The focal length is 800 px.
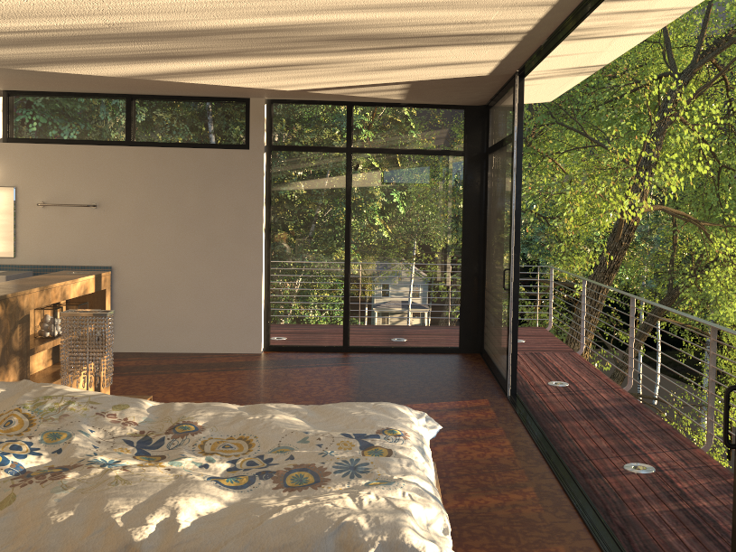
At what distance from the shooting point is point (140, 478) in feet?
8.08

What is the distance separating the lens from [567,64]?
587cm

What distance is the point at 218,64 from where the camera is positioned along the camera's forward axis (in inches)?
172

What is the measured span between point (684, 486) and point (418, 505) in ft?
7.77

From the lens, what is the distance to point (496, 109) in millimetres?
7067

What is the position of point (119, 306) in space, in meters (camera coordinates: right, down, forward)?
(-2.37, 0.29, 7.98)

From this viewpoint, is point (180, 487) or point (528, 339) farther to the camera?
point (528, 339)

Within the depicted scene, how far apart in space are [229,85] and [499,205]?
8.78 ft

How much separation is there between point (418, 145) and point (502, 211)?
163cm

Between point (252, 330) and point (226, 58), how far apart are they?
411cm

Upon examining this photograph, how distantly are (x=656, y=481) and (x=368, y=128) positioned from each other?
474 centimetres

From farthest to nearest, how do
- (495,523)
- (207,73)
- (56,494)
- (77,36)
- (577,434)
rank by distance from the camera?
1. (577,434)
2. (207,73)
3. (495,523)
4. (77,36)
5. (56,494)

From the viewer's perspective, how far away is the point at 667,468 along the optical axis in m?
4.41

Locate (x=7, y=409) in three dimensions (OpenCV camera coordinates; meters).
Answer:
(-1.29, 0.48, 3.06)

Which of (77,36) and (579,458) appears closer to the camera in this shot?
(77,36)

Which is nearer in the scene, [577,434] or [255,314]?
[577,434]

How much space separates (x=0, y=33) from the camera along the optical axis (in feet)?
10.8

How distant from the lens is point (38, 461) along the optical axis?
8.90 ft

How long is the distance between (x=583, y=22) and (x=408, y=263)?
3.95 metres

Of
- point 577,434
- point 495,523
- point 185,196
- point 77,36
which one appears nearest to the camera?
point 77,36

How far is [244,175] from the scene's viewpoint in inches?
309

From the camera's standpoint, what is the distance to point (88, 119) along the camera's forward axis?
7928 millimetres

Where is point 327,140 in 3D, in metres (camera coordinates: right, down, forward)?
(-0.40, -1.34, 7.90)
